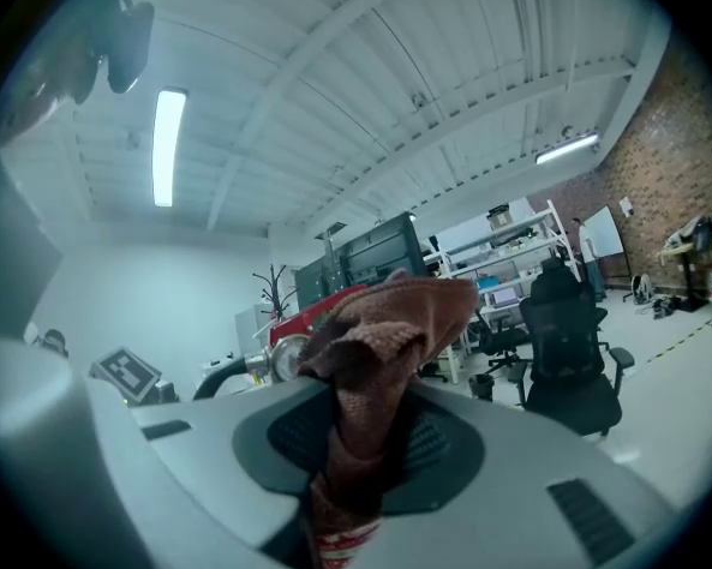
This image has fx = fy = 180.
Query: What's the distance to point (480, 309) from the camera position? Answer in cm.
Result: about 240.4 cm
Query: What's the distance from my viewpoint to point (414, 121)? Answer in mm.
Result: about 1471 mm
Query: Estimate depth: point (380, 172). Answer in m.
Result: about 2.019 m
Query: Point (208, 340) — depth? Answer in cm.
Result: about 179.9 cm
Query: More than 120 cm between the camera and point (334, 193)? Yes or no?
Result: yes
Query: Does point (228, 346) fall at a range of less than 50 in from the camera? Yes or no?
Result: no
